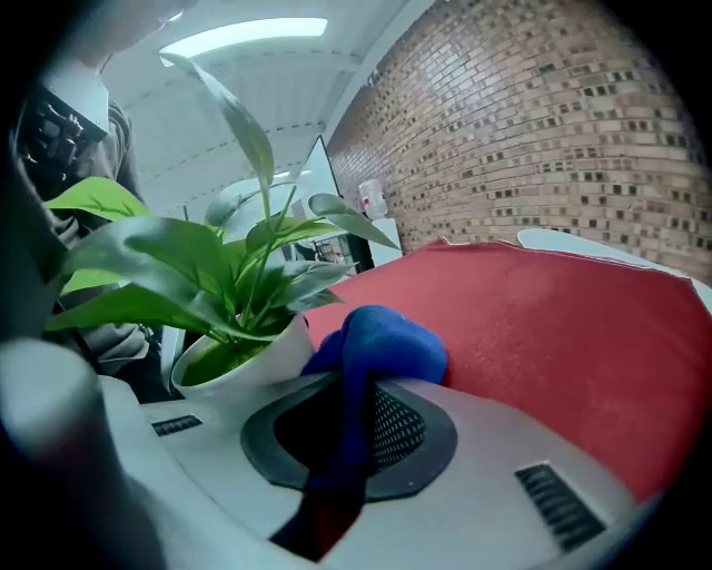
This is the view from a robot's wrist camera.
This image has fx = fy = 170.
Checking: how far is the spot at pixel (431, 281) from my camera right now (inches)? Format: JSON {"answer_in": 11.5}
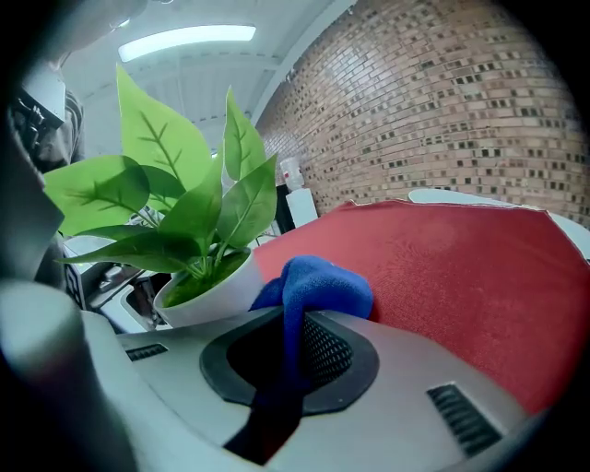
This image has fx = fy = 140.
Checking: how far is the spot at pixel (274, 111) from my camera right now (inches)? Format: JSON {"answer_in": 80.2}
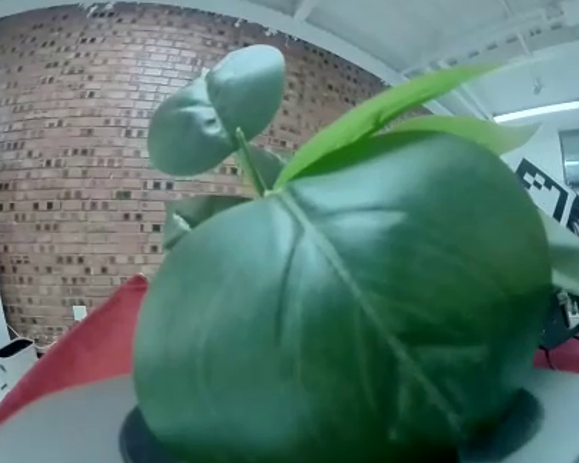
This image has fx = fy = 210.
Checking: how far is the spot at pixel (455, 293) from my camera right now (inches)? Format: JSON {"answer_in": 3.0}
